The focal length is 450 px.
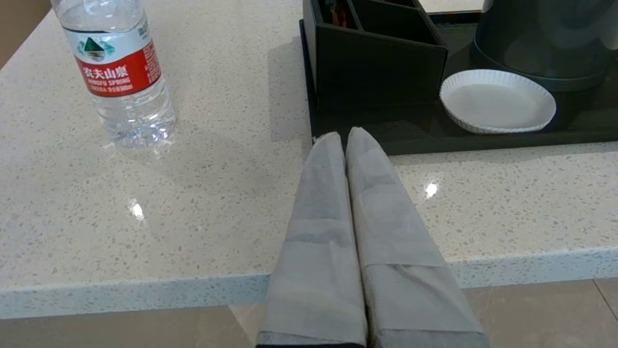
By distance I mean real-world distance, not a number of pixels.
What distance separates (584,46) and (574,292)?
1152mm

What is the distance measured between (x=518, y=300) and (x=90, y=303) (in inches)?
51.19

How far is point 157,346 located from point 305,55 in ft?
2.247

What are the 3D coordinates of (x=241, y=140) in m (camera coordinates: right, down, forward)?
(-0.062, -0.031, 0.414)

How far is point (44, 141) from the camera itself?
0.427 m

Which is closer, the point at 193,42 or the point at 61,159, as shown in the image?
the point at 61,159

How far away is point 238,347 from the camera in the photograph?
1211mm

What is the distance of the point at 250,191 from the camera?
0.368m

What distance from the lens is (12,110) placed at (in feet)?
1.525

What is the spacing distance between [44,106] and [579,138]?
0.525 m

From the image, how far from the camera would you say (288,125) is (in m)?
0.430

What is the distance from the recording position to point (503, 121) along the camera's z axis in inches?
16.43

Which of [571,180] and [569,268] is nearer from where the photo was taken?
[569,268]

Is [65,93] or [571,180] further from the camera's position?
[65,93]

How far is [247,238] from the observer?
1.094ft

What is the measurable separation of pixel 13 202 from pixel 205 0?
409 mm

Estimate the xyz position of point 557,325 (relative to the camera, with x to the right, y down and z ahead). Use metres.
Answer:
(0.702, 0.429, 1.270)

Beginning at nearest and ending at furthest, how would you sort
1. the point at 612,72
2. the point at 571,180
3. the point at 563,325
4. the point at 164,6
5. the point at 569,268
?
the point at 569,268 < the point at 571,180 < the point at 612,72 < the point at 164,6 < the point at 563,325

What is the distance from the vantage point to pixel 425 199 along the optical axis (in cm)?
35.5

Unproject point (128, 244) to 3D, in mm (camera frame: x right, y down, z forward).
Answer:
(-135, 52, 335)

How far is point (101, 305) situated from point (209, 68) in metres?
0.287

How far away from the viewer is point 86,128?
438 millimetres

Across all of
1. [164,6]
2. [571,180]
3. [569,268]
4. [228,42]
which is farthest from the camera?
[164,6]
